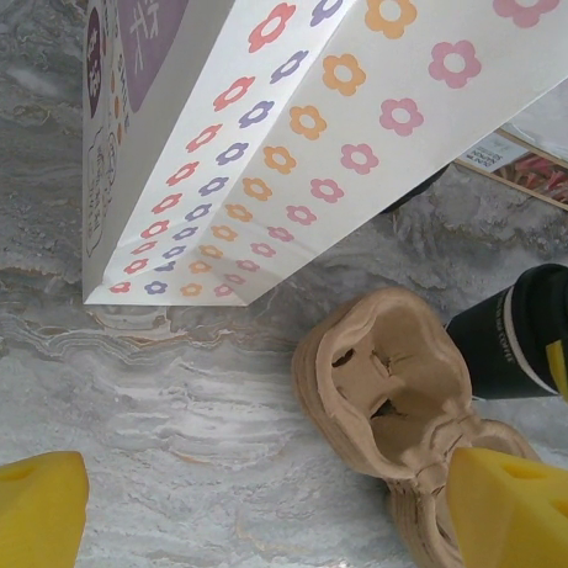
So if the arm pushes the gripper 10 cm forward, do the fingertips end up past the dark cup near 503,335 or not? (Y/N) N
To bring the dark cup to the bag near 254,128, is the motion to the right or to the left in the image? left
In the image, to move the dark cup to the bag near 254,128, is the direction down or up? up
quick depth q: does the bag near 254,128 need to go farther from the cam or closer to the cam to get to the dark cup? farther
